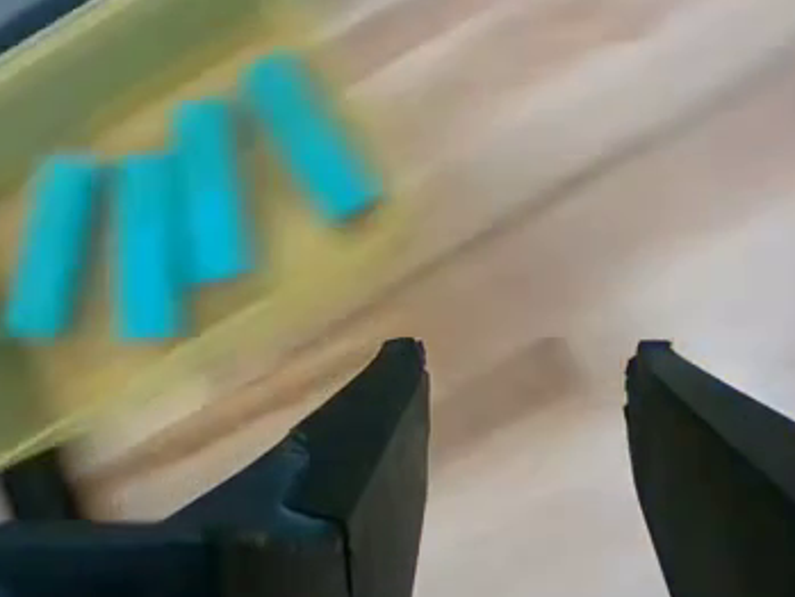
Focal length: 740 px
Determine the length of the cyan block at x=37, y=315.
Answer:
Somewhere around 7.9 centimeters.
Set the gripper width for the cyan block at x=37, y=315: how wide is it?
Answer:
I'd say 2.6 centimeters.
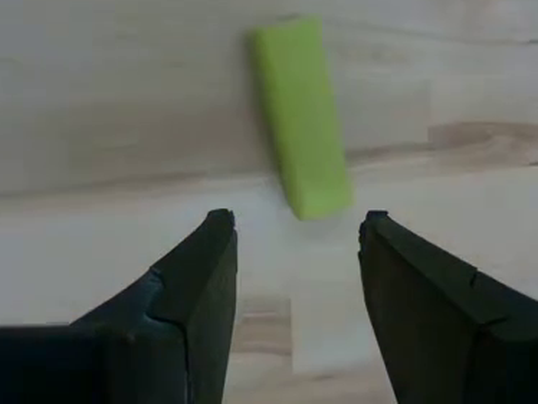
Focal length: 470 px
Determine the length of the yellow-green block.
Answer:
Somewhere around 7.6 centimeters.
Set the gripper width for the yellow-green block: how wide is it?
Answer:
I'd say 2.5 centimeters.
